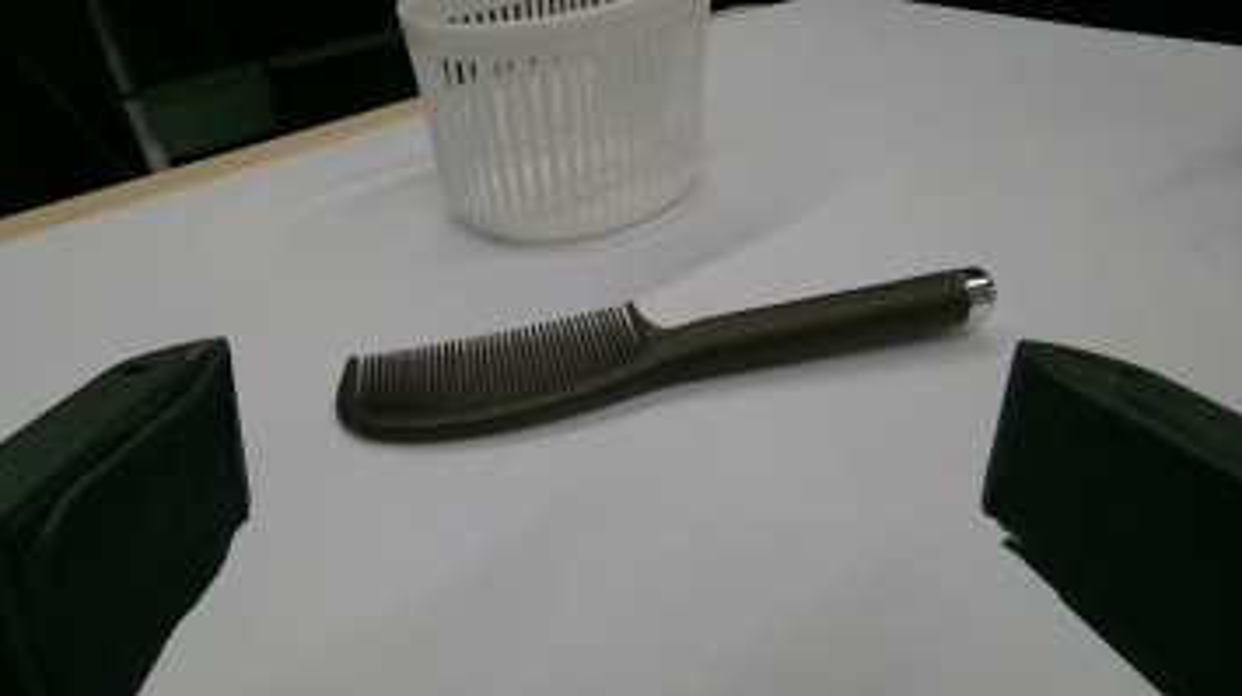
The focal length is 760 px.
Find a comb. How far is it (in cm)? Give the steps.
Location: (498, 382)
Opposite edges: (337, 412), (990, 285)
Size in the image = sqrt((990 - 337)**2 + (412 - 285)**2) = 665 px
Physical size ~ 21.6 cm
Distance from the camera = focal length * physical size / size in the image = 760 * 21.6 / 665 = 24.7 cm
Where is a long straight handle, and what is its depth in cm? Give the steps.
Location: (869, 316)
Opposite edges: (660, 357), (996, 290)
Size in the image = sqrt((996 - 660)**2 + (357 - 290)**2) = 343 px
Physical size ~ 11.2 cm
Distance from the camera = focal length * physical size / size in the image = 760 * 11.2 / 343 = 24.8 cm
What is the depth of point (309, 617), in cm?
18.5
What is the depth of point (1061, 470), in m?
0.078
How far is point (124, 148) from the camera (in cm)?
161.8
